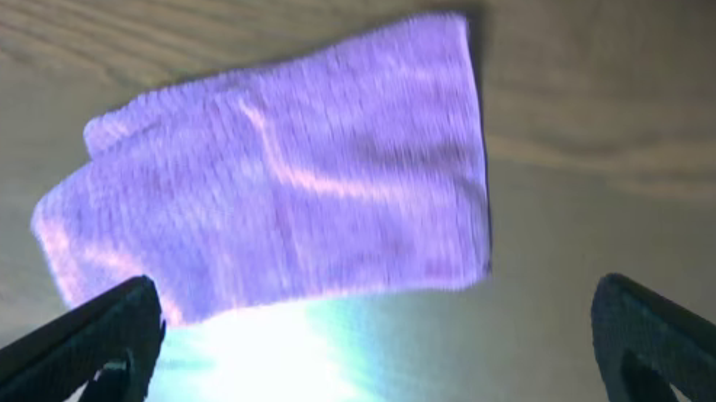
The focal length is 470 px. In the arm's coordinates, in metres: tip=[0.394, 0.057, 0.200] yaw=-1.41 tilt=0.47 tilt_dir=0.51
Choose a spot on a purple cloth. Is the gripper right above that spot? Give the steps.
Purple cloth: pixel (281, 182)
Going straight down, the gripper lands at: (425, 202)
Gap right in the image ≈ -0.096 m
Gap up in the image ≈ 0.009 m
Image right, in the arm's axes = (cos(yaw), sin(yaw)) = (cos(-1.41), sin(-1.41)) = (0.160, -0.987)
Image up, in the arm's axes = (-sin(yaw), cos(yaw)) = (0.987, 0.160)
Move = gap right × image right + gap up × image up = -0.096 × (0.160, -0.987) + 0.009 × (0.987, 0.160) = (-0.006, 0.096) m
Goal = tip + move = (0.394, 0.057) + (-0.006, 0.096) = (0.388, 0.153) m
Distance to move = √((-0.006)² + 0.096²) = 0.096 m
Lined up (within 0.02 m)? 0.096 ≥ 0.02, so no
